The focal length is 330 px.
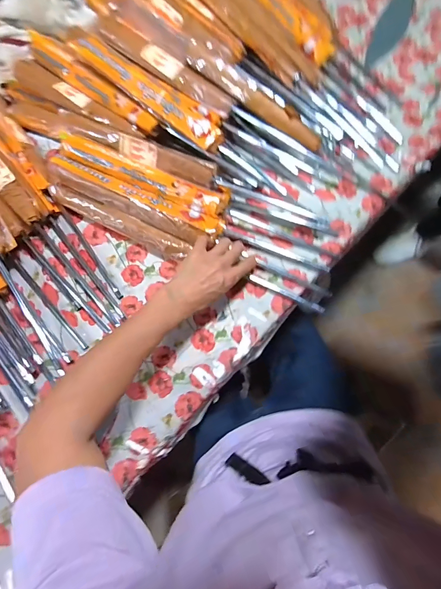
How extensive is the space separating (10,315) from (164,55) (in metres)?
0.55

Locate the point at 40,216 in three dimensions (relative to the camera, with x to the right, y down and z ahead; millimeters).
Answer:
(-328, -142, 596)

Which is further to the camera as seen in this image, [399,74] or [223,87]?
[399,74]

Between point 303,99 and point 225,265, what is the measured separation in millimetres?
413

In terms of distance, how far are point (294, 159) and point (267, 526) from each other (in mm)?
589

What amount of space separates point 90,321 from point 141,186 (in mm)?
252

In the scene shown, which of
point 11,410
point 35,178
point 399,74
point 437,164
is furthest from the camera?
point 437,164

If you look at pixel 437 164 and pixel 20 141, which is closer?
pixel 20 141

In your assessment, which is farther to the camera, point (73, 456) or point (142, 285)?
point (142, 285)

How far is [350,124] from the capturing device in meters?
0.65

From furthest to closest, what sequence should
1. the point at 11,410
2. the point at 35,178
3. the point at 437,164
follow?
the point at 437,164
the point at 35,178
the point at 11,410

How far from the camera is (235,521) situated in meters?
0.37

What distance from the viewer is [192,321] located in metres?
0.56

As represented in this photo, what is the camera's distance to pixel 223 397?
663 millimetres

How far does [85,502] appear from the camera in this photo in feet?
0.92

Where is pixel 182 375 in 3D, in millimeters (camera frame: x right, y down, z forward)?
(-61, 132, 530)

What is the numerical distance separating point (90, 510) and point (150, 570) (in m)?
0.07

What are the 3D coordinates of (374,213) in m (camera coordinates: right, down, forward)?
(0.295, -0.155, 0.627)

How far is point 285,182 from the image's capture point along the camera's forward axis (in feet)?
2.11

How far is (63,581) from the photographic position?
0.768ft

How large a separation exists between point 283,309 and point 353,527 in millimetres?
322

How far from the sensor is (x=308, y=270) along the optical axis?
58.1 cm

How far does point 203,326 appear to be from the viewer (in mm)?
554
